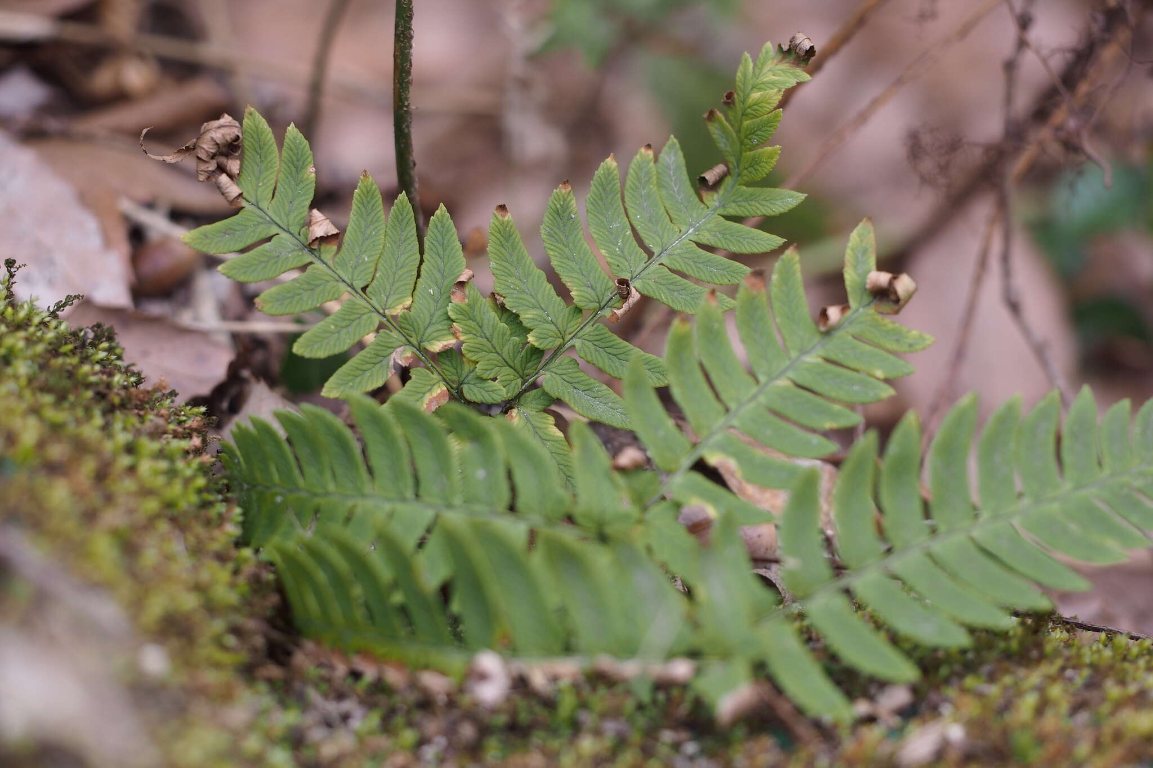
1. Report the depth value at the fallen leaf at column 162, row 348. (in cm)
24.4
2. For this image, is the brown debris at column 205, row 146 less than 40 centimetres away from the camera?
yes
3. Please estimate how far the fern frond at column 522, row 289 lies from the green stem at column 361, row 296. (in cm)
2.8
4. Camera-to-green stem at column 361, row 296 range? (in cm)
19.8
5. Kindly provide the distance between the fallen leaf at column 162, row 348 and the surface at column 152, row 255. (in cm)
4.6
6. Give me the range from the camera to the surface at column 152, row 255. (in cm)
27.9
